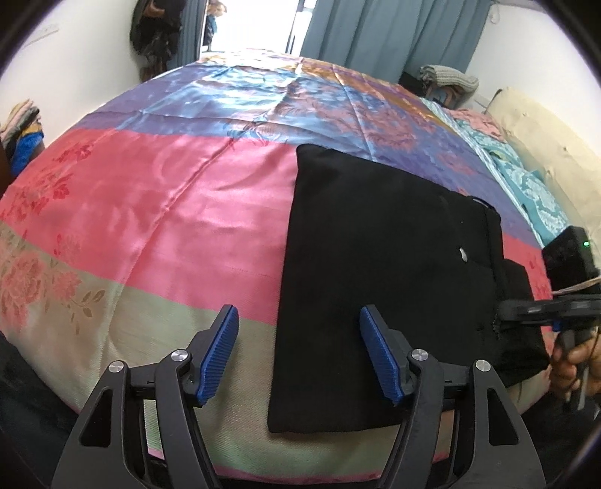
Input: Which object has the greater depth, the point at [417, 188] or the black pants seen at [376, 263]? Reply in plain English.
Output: The point at [417, 188], I'd say.
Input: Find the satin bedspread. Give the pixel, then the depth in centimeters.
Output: [158, 211], 19cm
